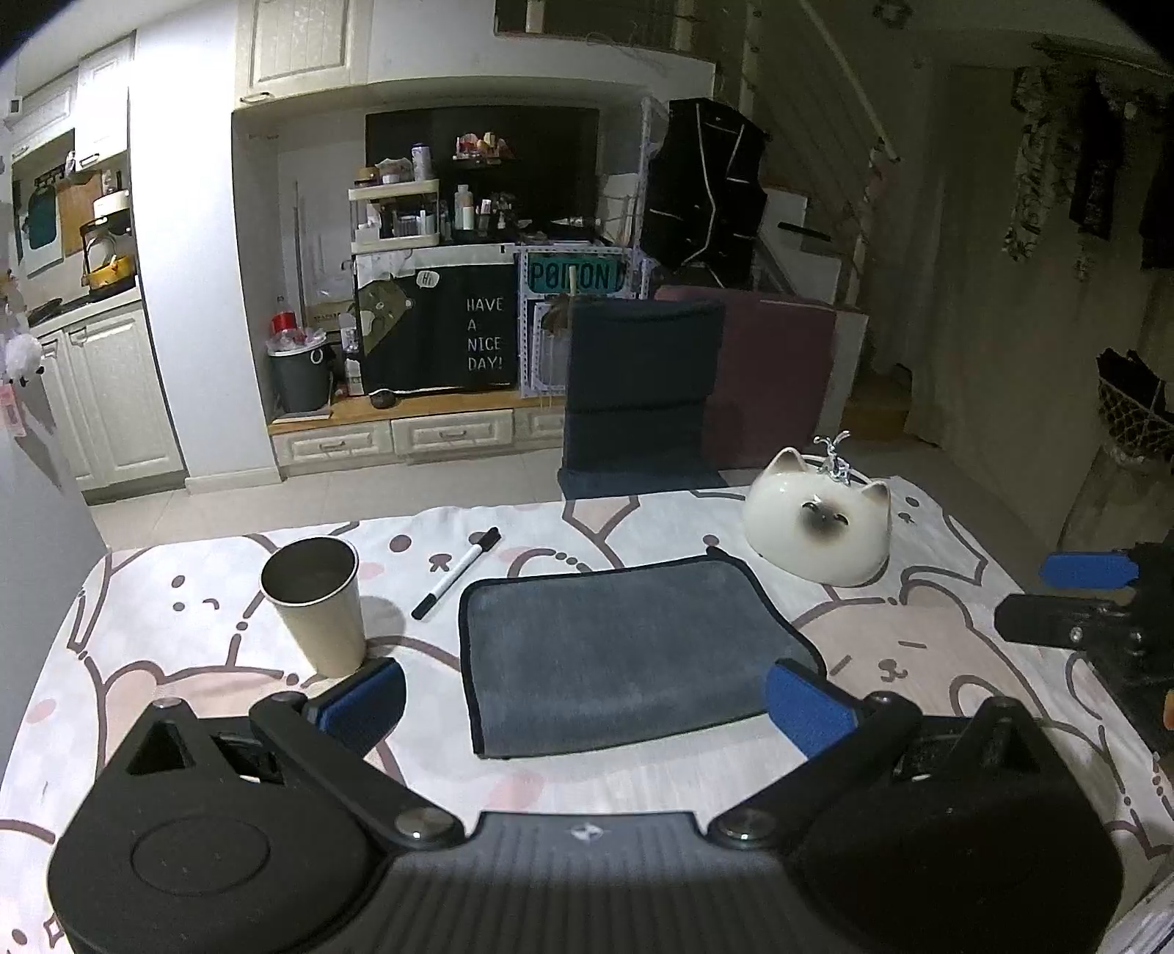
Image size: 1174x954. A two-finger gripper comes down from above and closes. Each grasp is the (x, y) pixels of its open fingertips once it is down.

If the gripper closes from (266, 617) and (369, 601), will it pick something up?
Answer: Yes

